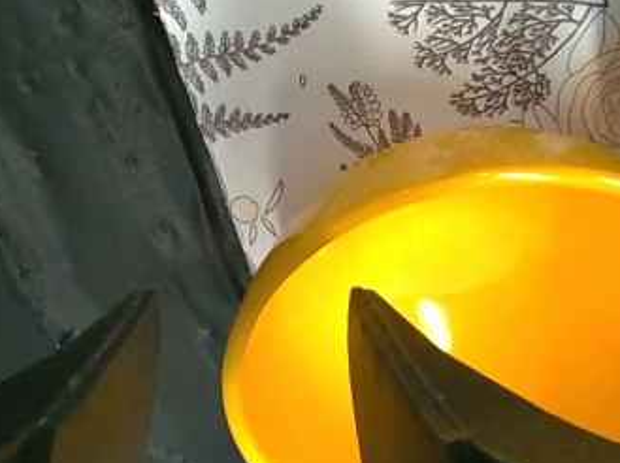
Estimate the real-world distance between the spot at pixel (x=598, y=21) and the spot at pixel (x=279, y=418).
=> About 0.117m
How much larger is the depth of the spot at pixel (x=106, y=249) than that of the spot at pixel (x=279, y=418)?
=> About 0.037m
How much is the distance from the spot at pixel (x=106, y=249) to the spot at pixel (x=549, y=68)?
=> About 0.128m
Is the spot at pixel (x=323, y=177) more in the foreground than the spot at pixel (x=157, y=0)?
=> No
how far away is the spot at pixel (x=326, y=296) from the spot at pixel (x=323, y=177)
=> About 0.031m
